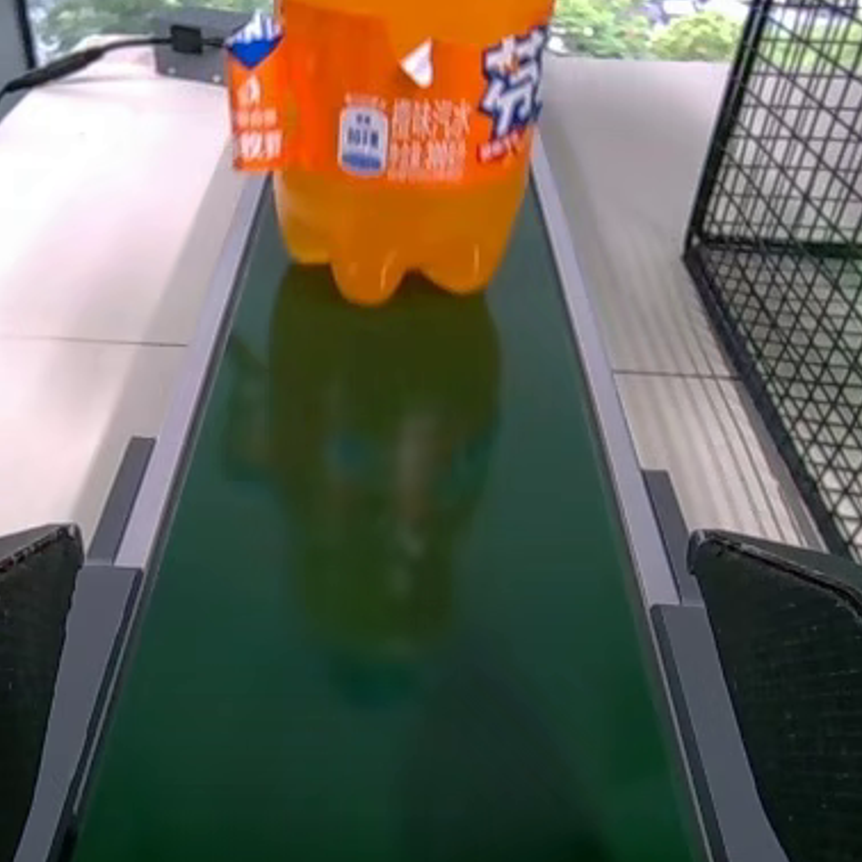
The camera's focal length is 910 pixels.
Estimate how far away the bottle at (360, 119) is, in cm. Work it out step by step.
Real size ≈ 7.4 cm
Edge pixels: (233, 119), (534, 119)
Size in the image = 534 − 233 = 301 px
Distance = focal length × real size ÷ size in the image = 910 × 7.4 ÷ 301 = 22.4 cm
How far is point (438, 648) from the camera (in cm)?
15.4
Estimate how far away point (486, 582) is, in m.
0.166
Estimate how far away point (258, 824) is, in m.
0.130
